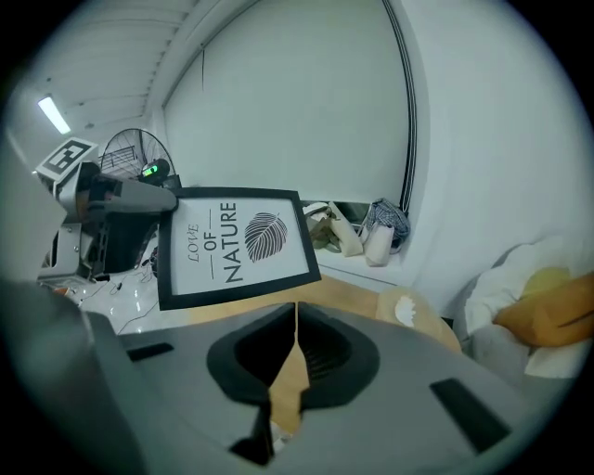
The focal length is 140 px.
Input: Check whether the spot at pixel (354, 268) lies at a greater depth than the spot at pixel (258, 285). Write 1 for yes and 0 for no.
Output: 1
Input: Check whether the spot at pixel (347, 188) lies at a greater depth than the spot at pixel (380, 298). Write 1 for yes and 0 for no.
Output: 1
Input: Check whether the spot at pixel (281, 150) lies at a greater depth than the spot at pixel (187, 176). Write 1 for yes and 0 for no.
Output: 0
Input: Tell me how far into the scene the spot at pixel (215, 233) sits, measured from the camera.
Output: roughly 15.3 centimetres
